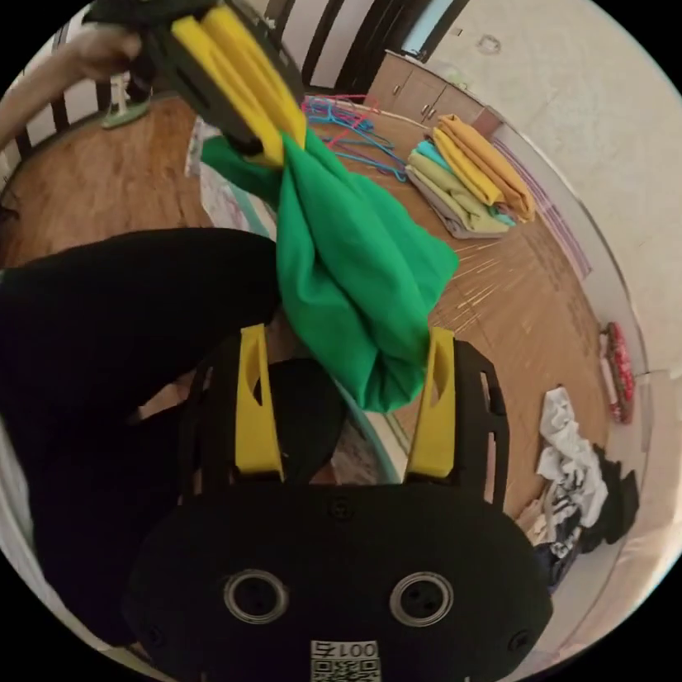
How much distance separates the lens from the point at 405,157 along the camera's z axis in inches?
20.80

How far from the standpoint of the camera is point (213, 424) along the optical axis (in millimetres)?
68

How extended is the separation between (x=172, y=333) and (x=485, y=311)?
49.3 cm

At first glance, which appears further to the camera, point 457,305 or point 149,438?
point 457,305

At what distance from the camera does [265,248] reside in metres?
0.232

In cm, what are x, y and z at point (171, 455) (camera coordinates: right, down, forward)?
(-13.1, 9.1, 14.0)

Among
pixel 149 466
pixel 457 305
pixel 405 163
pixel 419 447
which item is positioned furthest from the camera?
pixel 405 163

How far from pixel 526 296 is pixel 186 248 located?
764 millimetres

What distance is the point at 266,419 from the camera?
0.071 metres

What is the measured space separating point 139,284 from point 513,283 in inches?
29.46

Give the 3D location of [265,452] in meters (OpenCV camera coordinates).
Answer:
(-0.022, 0.033, 0.063)

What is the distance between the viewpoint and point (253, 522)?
0.139ft

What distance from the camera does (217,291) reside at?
195 millimetres

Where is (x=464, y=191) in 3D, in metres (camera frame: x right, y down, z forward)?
(0.263, -0.311, 0.386)

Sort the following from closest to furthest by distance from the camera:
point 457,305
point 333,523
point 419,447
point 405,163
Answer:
point 333,523
point 419,447
point 457,305
point 405,163

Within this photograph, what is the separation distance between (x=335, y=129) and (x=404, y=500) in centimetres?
70.8

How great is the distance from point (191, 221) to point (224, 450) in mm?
1067

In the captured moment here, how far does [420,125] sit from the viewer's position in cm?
79.6

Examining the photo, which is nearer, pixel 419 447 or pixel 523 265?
pixel 419 447

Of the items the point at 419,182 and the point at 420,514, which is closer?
the point at 420,514

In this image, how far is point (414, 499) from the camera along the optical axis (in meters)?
0.047

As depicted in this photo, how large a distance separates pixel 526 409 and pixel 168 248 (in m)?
0.629

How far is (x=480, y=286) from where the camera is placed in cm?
43.0
